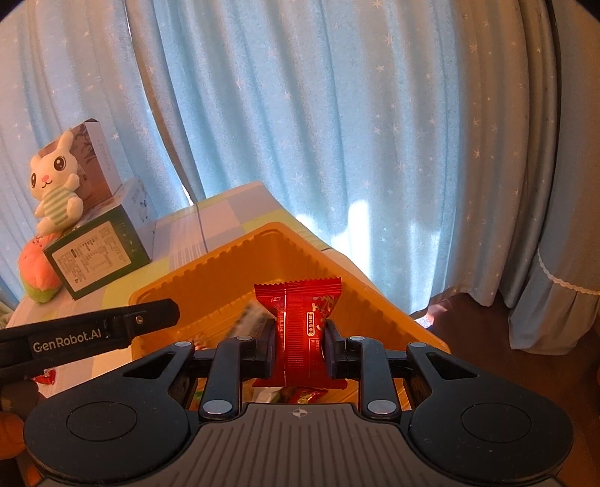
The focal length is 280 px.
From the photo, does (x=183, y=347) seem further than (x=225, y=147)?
No

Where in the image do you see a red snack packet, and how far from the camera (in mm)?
(300,322), 131 mm

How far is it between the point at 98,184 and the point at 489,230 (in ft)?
4.072

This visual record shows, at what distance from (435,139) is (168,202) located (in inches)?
29.18

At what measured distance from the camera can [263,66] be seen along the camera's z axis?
574 mm

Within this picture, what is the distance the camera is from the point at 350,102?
0.651m

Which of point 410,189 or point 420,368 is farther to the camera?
point 410,189

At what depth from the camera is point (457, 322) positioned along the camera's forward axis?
1.061m

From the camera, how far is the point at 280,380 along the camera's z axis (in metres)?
0.119

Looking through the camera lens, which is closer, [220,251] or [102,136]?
[220,251]

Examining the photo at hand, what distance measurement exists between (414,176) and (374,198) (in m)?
0.143

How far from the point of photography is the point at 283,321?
132 millimetres

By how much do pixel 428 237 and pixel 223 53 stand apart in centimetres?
81.3

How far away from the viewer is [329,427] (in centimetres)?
5.1

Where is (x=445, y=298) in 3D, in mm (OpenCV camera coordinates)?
(655, 175, 1126)

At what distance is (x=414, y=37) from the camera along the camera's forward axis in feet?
1.666

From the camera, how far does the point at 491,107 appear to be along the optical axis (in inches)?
25.59

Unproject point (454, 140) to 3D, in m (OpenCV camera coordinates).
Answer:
(0.465, -0.353, 0.693)

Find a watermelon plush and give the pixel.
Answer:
(38,274)
